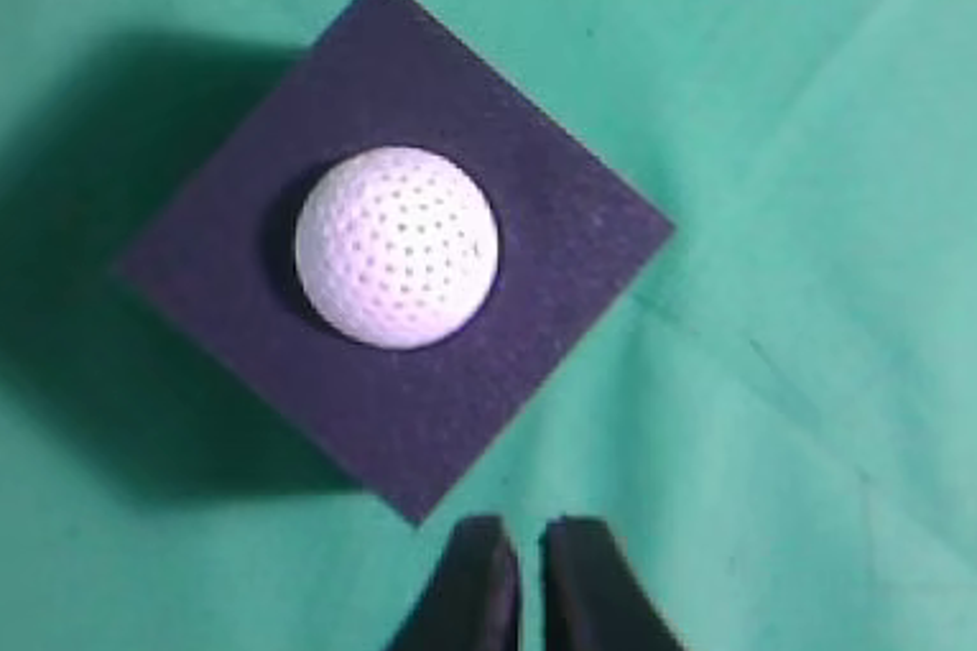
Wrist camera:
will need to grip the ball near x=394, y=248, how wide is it 4.0 centimetres
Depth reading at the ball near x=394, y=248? 23.9 centimetres
